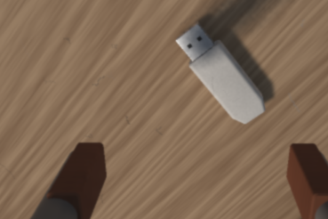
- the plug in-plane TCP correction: right: 0.4 inches; up: 0.6 inches
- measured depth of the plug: 6.1 inches
